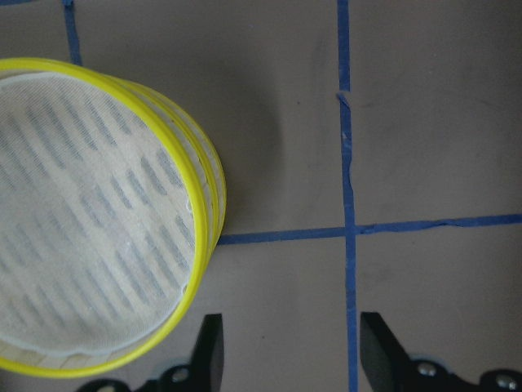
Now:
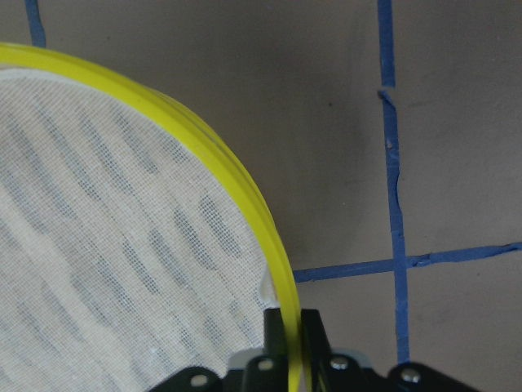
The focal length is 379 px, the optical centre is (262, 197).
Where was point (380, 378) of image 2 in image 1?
on the gripper
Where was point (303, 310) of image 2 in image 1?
on the gripper
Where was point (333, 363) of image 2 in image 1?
on the gripper
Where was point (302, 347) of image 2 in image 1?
on the gripper
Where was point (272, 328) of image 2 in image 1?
on the gripper
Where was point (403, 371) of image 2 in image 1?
on the gripper
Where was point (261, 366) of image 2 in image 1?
on the gripper
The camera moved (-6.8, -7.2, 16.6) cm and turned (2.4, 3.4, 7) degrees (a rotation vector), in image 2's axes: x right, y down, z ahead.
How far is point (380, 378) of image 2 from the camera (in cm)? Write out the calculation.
In image 1: it moves with the camera, so can't triangulate
Estimated depth ≈ 11.4 cm
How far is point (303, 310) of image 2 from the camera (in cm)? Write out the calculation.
In image 1: it moves with the camera, so can't triangulate
Estimated depth ≈ 15.4 cm
